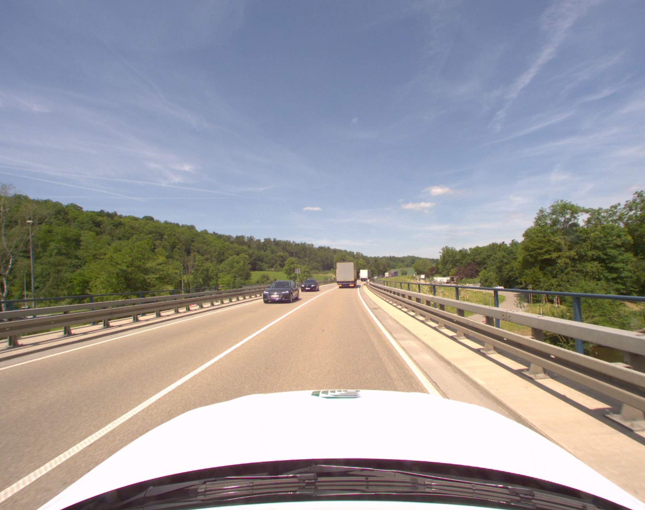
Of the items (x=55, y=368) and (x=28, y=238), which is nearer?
(x=55, y=368)

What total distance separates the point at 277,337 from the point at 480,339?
4.87 meters

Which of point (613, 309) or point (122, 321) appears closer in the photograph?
point (122, 321)

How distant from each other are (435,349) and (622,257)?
233 ft

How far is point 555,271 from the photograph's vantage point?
59.3 meters

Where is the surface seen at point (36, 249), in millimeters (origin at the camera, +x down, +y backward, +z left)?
(-493, -38306, 35268)

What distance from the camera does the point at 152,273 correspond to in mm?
40528

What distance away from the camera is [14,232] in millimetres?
37765

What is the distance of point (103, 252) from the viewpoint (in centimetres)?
3402

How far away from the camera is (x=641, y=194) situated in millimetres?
65024

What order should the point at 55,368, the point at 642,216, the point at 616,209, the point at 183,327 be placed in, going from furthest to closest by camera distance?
1. the point at 616,209
2. the point at 642,216
3. the point at 183,327
4. the point at 55,368

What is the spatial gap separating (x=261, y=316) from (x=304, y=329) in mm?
3939

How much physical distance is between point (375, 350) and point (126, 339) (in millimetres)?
6512

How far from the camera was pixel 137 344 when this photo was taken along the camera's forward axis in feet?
24.1

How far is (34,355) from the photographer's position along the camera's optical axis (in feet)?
20.8

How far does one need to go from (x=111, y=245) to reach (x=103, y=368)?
35016 mm

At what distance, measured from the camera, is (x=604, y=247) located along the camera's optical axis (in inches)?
2165

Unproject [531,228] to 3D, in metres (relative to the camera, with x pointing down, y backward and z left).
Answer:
(-5.23, -61.08, -43.28)

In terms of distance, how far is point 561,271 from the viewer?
182ft

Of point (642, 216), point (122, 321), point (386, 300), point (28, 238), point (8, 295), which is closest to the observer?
point (122, 321)

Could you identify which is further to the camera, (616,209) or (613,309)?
(616,209)

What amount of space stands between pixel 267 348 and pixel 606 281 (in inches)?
2817

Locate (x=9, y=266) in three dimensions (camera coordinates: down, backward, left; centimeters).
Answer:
(141, -3528, 3568)
